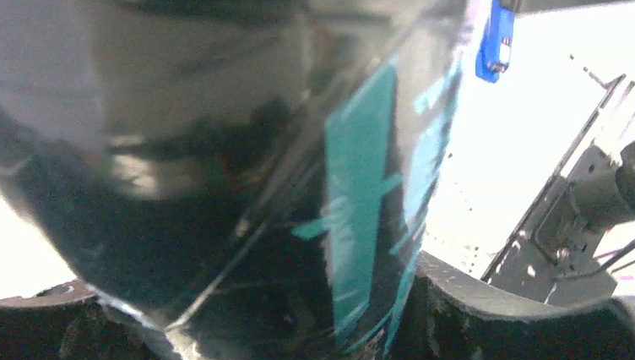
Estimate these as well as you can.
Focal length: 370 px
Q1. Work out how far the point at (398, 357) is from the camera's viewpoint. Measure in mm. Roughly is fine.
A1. 97 millimetres

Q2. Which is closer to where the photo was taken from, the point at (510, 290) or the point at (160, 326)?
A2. the point at (160, 326)

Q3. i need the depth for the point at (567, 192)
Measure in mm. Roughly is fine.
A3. 450 millimetres

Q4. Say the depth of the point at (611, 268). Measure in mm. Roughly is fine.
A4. 439 millimetres

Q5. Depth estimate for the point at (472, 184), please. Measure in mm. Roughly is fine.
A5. 430 millimetres

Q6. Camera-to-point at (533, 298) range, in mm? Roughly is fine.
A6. 393 millimetres

